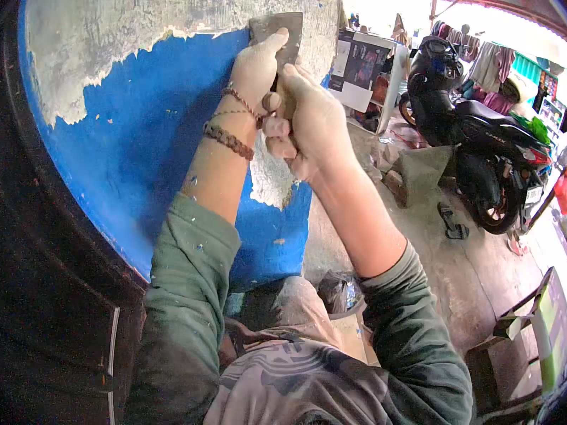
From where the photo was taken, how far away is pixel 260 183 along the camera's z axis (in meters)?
0.436

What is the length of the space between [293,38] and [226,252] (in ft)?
0.861

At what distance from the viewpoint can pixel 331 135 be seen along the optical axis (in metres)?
0.161

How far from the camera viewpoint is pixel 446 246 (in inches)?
40.37

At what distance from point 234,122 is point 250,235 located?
39.8 centimetres

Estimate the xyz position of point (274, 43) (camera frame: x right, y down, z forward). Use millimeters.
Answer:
(-10, -185, 187)

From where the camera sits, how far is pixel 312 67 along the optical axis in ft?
0.887

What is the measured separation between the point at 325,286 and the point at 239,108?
69.7 cm

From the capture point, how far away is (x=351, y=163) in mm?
173

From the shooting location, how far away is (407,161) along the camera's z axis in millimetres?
1249

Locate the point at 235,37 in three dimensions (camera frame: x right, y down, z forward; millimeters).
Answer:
(-66, -240, 224)

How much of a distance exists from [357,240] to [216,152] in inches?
6.65

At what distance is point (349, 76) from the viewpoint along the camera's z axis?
157.1 cm

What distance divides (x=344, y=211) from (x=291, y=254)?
0.484 meters

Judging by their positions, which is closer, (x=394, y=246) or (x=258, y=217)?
(x=394, y=246)

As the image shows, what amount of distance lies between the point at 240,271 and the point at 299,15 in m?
0.715

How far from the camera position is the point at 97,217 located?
449 mm

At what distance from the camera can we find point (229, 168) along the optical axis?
0.674 ft

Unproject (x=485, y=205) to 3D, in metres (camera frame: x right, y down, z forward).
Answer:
(1.478, -0.037, 1.086)
